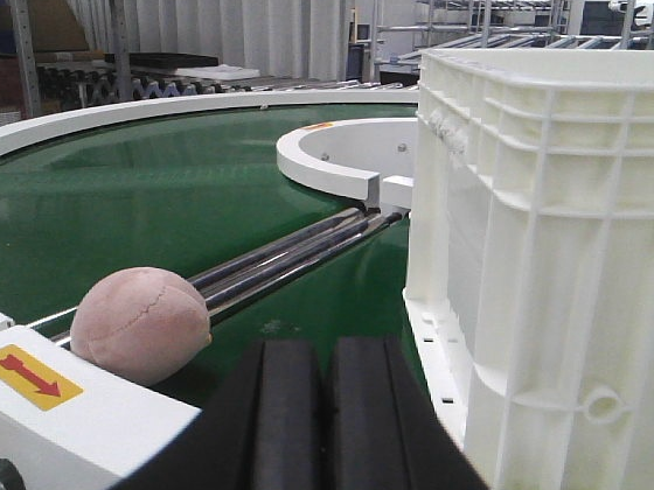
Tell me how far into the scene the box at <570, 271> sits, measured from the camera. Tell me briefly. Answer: It's about 0.236 meters away.
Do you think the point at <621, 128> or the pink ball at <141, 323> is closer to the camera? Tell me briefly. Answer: The point at <621, 128> sits closer.
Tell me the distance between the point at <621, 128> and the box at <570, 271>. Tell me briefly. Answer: About 0.059 meters, straight-line.
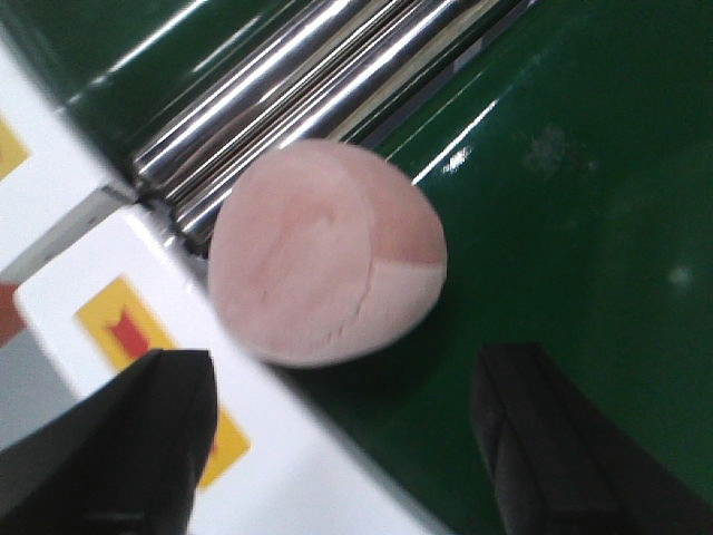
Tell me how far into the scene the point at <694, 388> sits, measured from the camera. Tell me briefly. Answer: It's about 0.241 meters away.
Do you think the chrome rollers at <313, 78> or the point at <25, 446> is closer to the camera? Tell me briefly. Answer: The point at <25, 446> sits closer.
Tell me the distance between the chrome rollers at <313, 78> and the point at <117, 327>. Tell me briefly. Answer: About 0.155 meters, straight-line.
